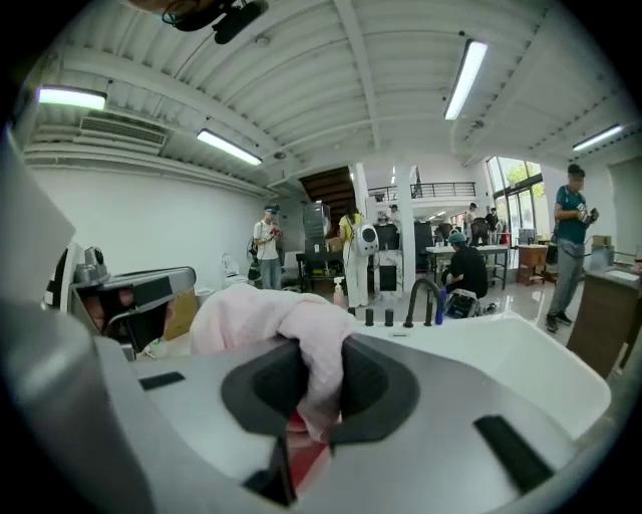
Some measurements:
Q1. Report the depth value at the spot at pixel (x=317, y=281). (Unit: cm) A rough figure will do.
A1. It's about 337 cm away.

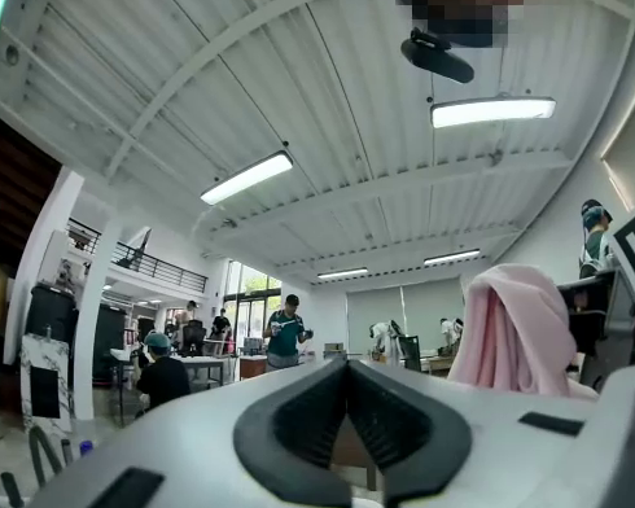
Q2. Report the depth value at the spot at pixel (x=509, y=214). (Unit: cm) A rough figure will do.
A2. It's about 266 cm away.

